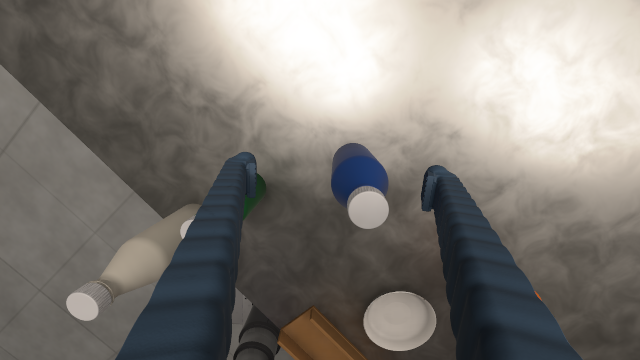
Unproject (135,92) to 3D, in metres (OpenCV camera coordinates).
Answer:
(-0.302, -0.143, 0.418)

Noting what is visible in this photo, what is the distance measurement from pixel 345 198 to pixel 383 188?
41 millimetres

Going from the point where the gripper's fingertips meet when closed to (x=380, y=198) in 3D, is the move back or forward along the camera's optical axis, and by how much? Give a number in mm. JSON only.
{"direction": "back", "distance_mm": 94}

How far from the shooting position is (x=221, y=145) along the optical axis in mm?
431

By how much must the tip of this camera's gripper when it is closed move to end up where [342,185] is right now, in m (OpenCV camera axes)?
(0.001, 0.008, -0.041)

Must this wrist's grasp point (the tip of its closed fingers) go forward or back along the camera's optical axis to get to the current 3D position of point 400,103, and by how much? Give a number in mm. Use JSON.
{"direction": "forward", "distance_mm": 94}

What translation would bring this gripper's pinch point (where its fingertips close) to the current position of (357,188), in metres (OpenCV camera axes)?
(0.011, 0.010, -0.079)

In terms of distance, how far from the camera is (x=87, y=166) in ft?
4.34

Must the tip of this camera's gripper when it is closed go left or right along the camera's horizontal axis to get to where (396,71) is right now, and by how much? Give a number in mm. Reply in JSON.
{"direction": "right", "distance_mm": 94}

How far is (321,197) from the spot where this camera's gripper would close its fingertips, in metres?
0.15

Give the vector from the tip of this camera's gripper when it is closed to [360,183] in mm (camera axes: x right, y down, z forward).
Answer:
(17, 6, -61)

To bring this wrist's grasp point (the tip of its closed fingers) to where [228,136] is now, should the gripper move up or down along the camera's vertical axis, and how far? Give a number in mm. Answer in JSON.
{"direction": "up", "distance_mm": 70}

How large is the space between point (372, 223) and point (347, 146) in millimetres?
186

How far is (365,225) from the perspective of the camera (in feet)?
0.71

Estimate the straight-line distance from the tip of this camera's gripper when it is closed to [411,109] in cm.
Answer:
18.8

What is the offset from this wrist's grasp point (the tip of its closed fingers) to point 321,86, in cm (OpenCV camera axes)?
(-1.9, -14.3, 9.5)

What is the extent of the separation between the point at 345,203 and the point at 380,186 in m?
0.04

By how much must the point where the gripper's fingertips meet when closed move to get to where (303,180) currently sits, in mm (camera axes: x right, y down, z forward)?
(-50, 3, 135)

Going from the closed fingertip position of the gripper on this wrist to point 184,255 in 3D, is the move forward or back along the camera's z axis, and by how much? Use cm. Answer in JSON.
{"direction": "back", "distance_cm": 20.6}

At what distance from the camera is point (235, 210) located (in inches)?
5.72
